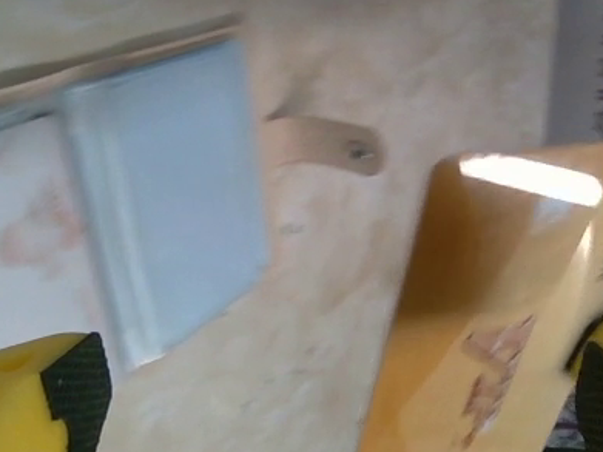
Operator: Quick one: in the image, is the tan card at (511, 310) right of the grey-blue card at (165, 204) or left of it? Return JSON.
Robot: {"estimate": "right"}
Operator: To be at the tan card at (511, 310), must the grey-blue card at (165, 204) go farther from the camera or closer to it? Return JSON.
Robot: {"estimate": "closer"}
